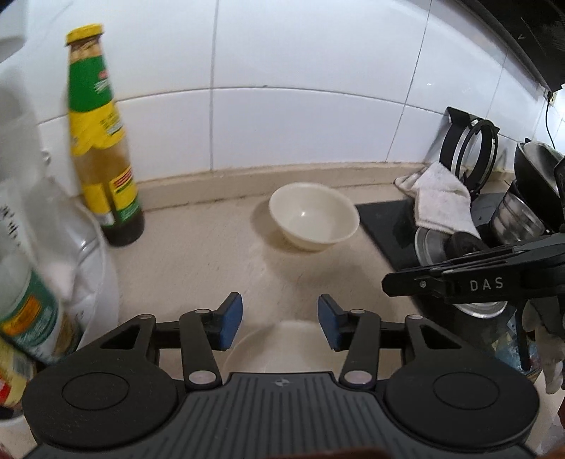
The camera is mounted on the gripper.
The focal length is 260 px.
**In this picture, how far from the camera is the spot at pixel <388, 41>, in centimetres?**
29.1 centimetres

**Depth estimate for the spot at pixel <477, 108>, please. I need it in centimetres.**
43.8 centimetres

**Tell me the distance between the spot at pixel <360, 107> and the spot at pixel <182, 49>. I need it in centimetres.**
27.8 centimetres

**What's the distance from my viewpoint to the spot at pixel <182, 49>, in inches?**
9.2 inches

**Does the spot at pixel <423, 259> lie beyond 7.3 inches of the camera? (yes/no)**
Yes

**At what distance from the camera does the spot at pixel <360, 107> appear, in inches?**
14.5 inches

